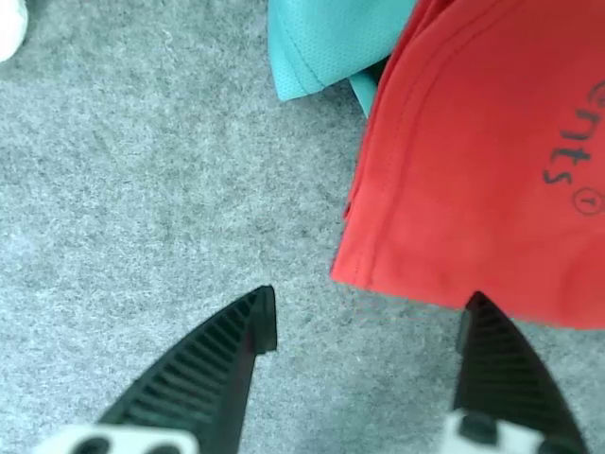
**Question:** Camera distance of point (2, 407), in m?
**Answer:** 0.233

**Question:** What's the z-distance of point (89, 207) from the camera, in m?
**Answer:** 0.183

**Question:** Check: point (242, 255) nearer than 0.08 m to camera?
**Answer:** nope

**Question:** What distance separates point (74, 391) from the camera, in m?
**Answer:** 0.229

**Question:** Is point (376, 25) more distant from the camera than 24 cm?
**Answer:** nope

